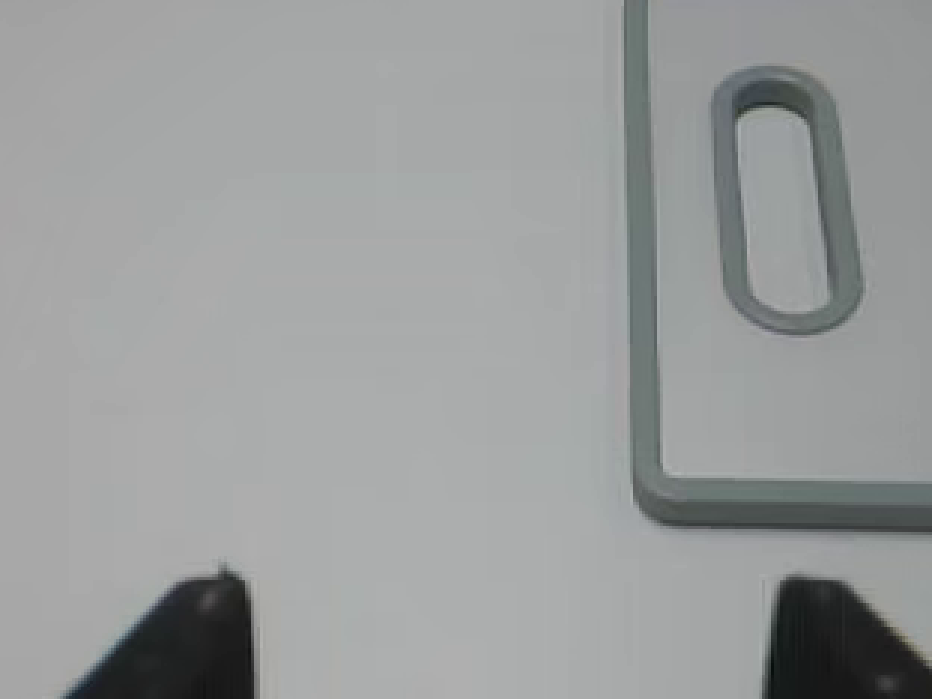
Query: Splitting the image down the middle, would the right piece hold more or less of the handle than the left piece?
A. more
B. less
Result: A. more
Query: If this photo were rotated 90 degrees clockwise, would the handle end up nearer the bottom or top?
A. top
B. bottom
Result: B. bottom
